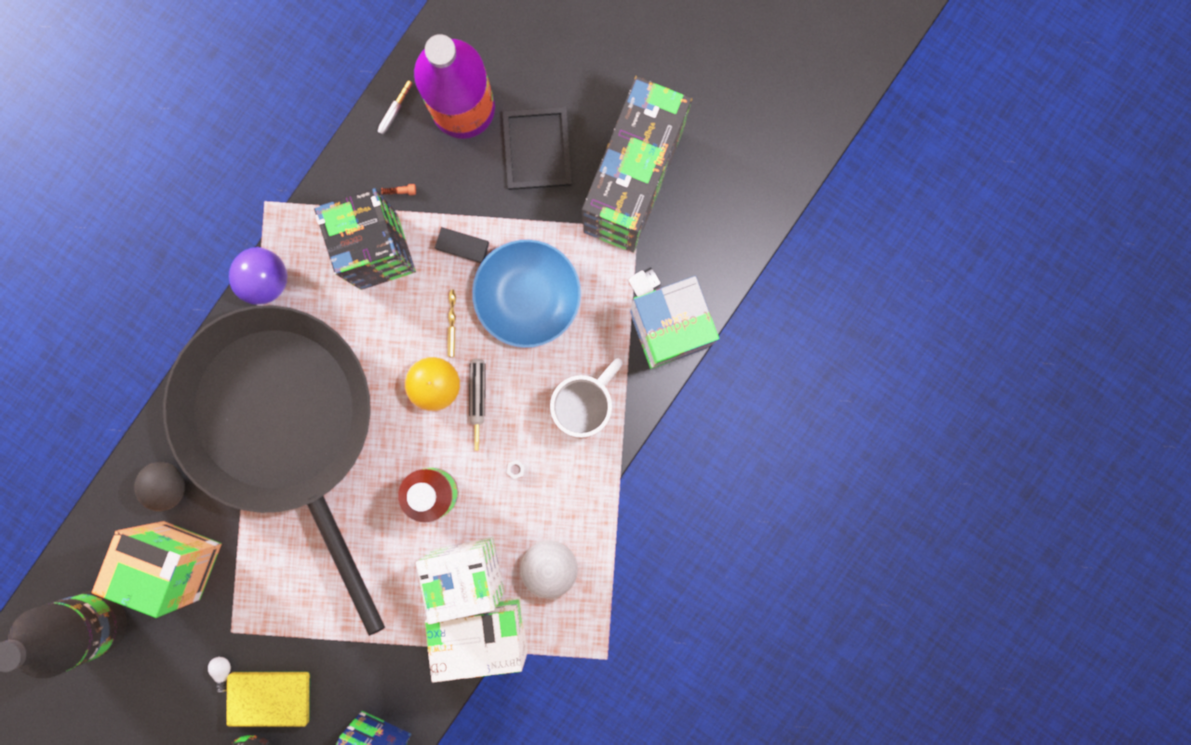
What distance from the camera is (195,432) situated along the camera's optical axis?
199.3cm

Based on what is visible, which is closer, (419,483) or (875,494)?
(419,483)

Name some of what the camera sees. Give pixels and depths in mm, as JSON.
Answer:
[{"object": "tray", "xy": [537, 148], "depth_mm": 2009}, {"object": "box", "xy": [365, 239], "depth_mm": 1802}]

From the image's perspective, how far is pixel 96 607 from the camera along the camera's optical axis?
1.908m

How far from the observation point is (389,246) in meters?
1.801

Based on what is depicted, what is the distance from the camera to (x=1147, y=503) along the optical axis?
8.651 ft

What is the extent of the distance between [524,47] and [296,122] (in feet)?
2.451

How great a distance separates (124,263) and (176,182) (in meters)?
0.149

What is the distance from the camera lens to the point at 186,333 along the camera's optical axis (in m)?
2.646

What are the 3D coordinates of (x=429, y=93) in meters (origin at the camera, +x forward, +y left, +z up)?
(1.813, 0.178, 0.298)

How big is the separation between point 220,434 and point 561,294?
1.425ft

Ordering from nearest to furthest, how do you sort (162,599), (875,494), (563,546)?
(162,599) → (563,546) → (875,494)

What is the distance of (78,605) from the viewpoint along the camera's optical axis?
1.868 metres

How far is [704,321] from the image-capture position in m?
1.804

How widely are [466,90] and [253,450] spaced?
508mm

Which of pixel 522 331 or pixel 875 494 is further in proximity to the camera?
pixel 875 494

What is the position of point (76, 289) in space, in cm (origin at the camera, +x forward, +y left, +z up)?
(264.8, 81.0, 13.0)

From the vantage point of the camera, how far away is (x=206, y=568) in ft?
6.428
